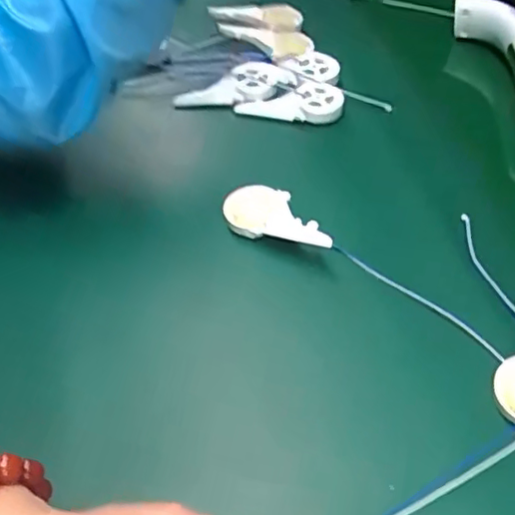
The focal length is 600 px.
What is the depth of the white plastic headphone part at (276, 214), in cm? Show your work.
Edge pixels: (227, 224), (332, 239)
Real size: about 7.9 cm
Size in the image = sqrt((332 - 227)^2 + (239 - 224)^2) = 106 px
Distance = focal length * real size / size in the image = 600 * 7.9 / 106 = 44.7 cm
